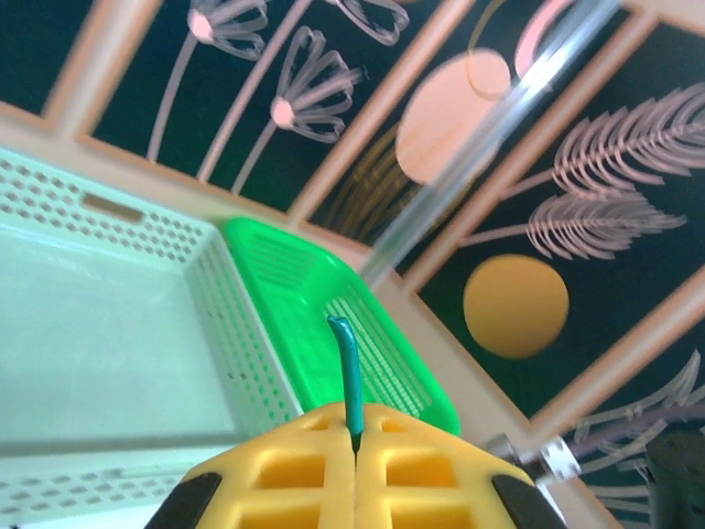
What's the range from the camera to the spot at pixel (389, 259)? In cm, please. The picture puts the spot at pixel (389, 259) at a depth of 90.7 centimetres.
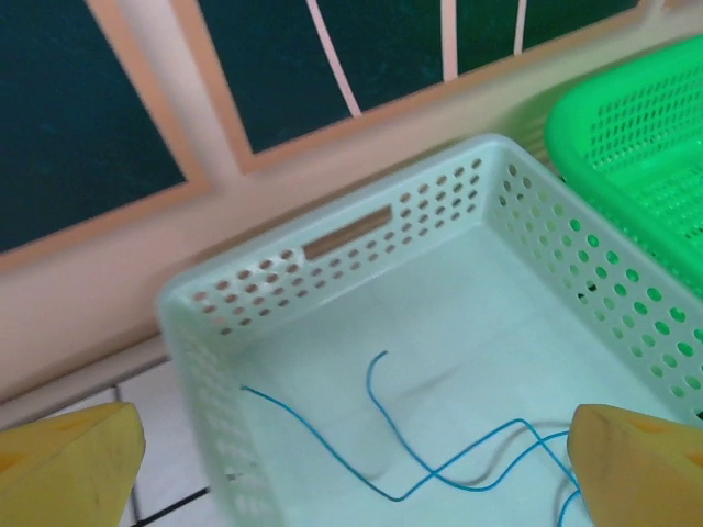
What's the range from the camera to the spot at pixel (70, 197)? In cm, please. The picture puts the spot at pixel (70, 197) at a depth of 23.9 centimetres.
